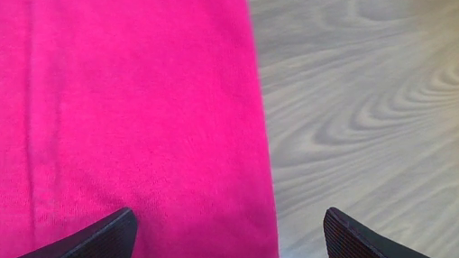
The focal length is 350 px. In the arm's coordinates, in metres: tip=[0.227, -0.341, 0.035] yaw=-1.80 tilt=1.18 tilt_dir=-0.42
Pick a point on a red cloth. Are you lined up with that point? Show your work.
Red cloth: at (106, 94)
Spot straight below the gripper: (209, 223)
Offset right in the picture: about -0.052 m
Offset up in the picture: about 0.056 m
Picture right, in the arm's axes = (cos(yaw), sin(yaw)) = (cos(-1.80), sin(-1.80)) = (-0.227, -0.974)
Picture up, in the arm's axes = (-sin(yaw), cos(yaw)) = (0.974, -0.227)
Move = offset right * picture right + offset up * picture up = -0.052 * (-0.227, -0.974) + 0.056 * (0.974, -0.227) = (0.066, 0.038) m
New position = tip + move = (0.227, -0.341) + (0.066, 0.038) = (0.293, -0.303) m
Distance to move = sqrt(0.066^2 + 0.038^2) = 0.076 m
Lined up (within 0.02 m)? 0.076 >= 0.02, so no
